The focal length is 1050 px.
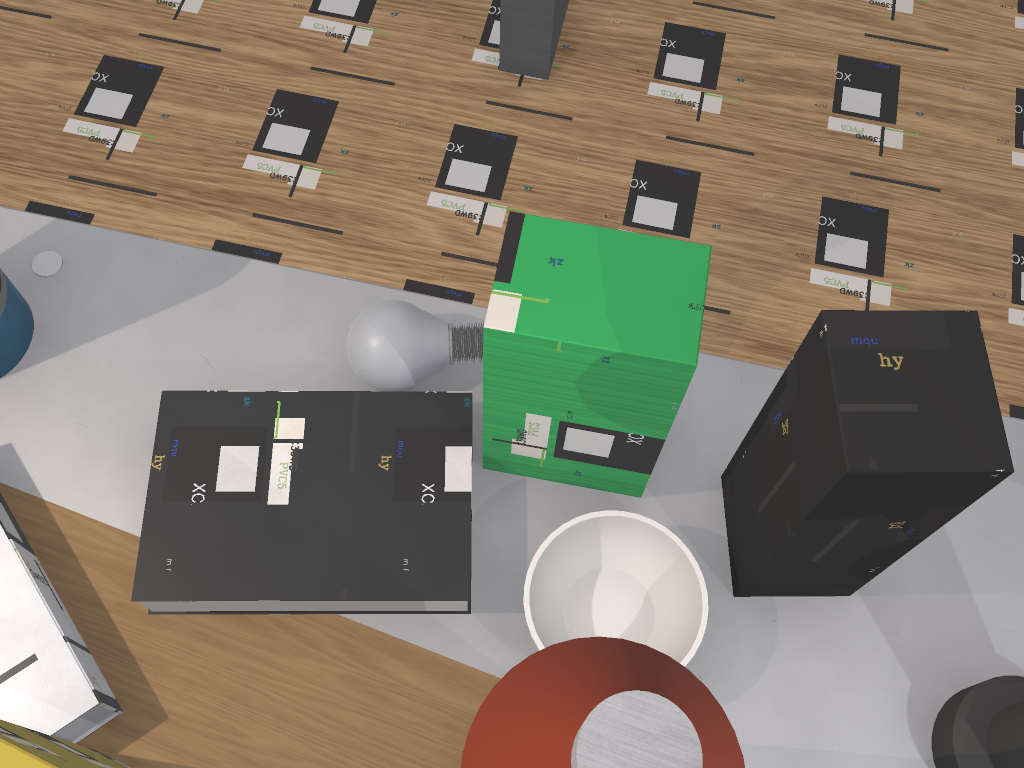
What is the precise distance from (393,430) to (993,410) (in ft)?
1.009

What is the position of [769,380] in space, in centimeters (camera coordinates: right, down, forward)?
(15.7, -0.2, 63.8)

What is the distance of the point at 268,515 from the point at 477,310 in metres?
0.184

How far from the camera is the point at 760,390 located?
635 millimetres

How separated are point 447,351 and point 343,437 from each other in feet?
0.251

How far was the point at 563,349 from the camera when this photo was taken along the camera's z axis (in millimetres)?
455

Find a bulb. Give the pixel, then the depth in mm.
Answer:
[407,345], 585 mm

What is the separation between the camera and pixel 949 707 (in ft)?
1.777

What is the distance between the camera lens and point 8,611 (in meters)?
0.530

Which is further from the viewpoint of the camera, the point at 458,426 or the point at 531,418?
the point at 458,426

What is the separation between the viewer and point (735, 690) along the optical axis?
0.559m

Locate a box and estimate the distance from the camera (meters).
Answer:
(862,451), 0.403 meters

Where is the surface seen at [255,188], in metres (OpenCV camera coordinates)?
(-0.363, -0.276, 1.481)

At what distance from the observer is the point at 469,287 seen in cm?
142.3

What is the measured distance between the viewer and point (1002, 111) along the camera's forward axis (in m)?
1.577

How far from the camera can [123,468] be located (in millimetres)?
602

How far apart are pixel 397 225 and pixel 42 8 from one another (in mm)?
682

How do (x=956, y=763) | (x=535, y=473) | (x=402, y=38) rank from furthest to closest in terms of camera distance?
(x=402, y=38) > (x=535, y=473) > (x=956, y=763)
